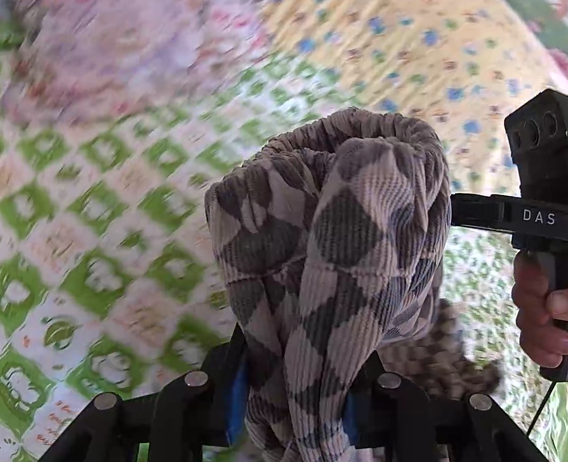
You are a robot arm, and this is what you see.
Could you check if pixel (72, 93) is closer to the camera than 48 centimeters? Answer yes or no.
Yes

